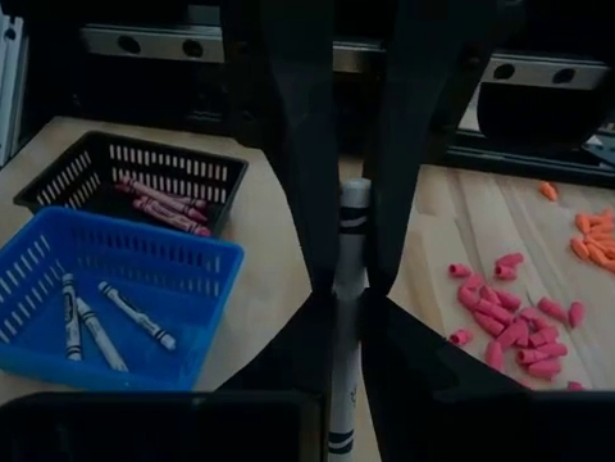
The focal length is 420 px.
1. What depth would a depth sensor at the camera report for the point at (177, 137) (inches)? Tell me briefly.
19.7 inches from the camera.
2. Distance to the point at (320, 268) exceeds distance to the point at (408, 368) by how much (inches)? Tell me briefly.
Approximately 1.2 inches.
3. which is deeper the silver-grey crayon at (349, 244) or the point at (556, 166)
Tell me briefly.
The point at (556, 166).
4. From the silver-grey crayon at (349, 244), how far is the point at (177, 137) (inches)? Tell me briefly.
approx 17.6 inches
